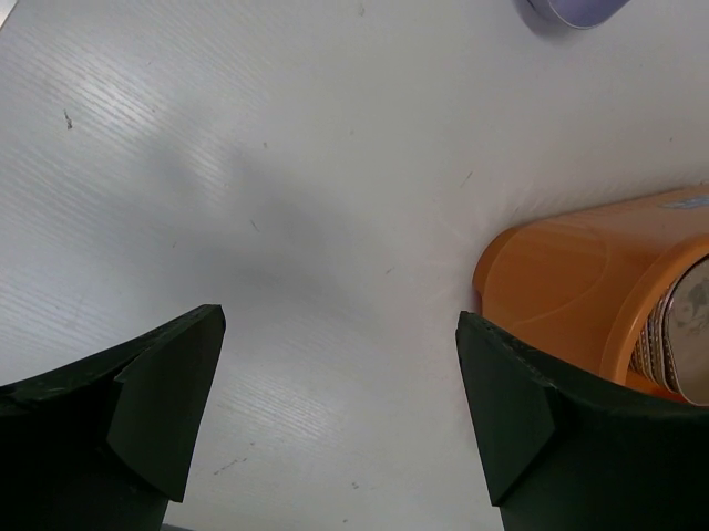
the spot at pixel (606, 340) further from lens than the spot at pixel (412, 472)
Format: JSON
Answer: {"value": false}
What's the distance from my viewpoint to the spot at pixel (701, 142), in cm? No need to be exact. Format: JSON
Answer: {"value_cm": 47}
Say the depth of the spot at pixel (238, 187). I need it in cm. No need to be exact. Format: JSON
Answer: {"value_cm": 30}
what is distance of the spot at pixel (555, 186) to the camera
I need it in cm. No need to be exact. Format: JSON
Answer: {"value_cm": 41}
Compare the depth of the spot at pixel (151, 25) and the spot at pixel (466, 220). Which is farther? Format: JSON
Answer: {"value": "spot at pixel (466, 220)"}
